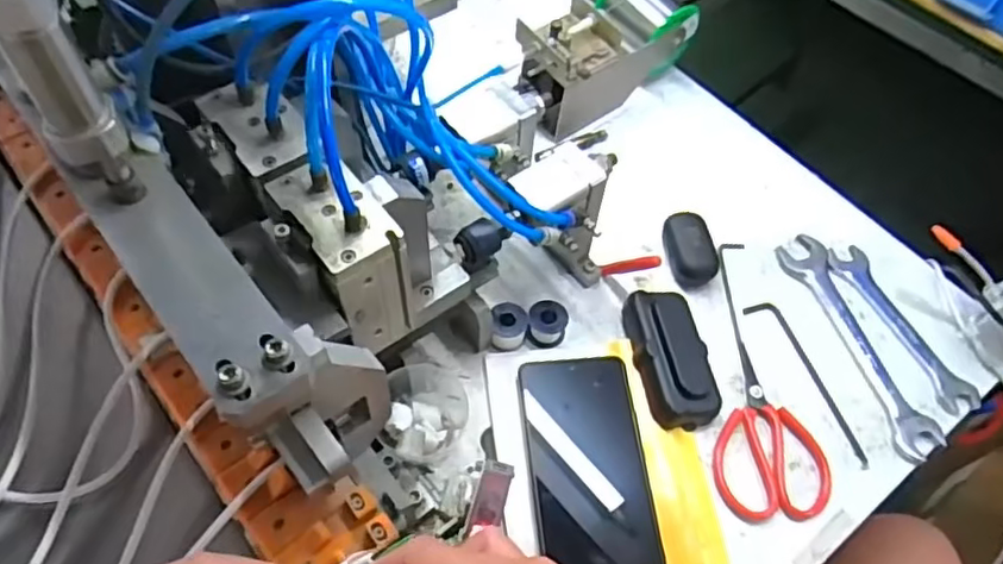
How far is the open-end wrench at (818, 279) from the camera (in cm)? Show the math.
Edges: (792, 243), (928, 454)
Actual size across the line of sight ≈ 19.6 cm
Size in pixels = √((928 - 792)² + (454 - 243)²) = 251 px
Focal length ≈ 720 px
Depth = focal length × actual size / size in pixels = 720 × 19.6 / 251 = 56.2 cm
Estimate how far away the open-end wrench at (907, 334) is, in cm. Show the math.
Edges: (836, 249), (970, 410)
Actual size across the line of sight ≈ 16.5 cm
Size in pixels = √((970 - 836)² + (410 - 249)²) = 209 px
Depth = focal length × actual size / size in pixels = 720 × 16.5 / 209 = 56.8 cm
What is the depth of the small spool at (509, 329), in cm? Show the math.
Edges: (509, 302), (509, 351)
Actual size across the line of sight ≈ 3.7 cm
Size in pixels = 351 - 302 = 49 px
Depth = focal length × actual size / size in pixels = 720 × 3.7 / 49 = 54.4 cm
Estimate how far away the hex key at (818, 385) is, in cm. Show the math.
Edges: (747, 306), (868, 463)
Actual size across the line of sight ≈ 15.0 cm
Size in pixels = √((868 - 747)² + (463 - 306)²) = 198 px
Depth = focal length × actual size / size in pixels = 720 × 15.0 / 198 = 54.5 cm
